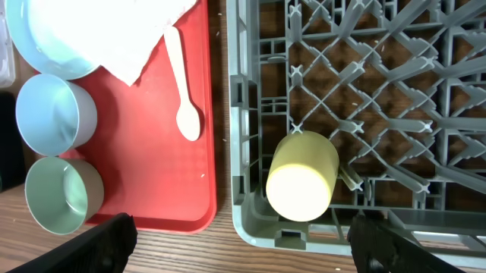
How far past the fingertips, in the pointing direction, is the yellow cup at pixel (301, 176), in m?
0.107 metres.
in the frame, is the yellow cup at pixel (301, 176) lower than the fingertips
No.
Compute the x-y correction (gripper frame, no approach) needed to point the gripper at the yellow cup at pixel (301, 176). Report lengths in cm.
Right 5.2 centimetres, down 4.9 centimetres.
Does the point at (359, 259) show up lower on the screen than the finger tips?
Yes.
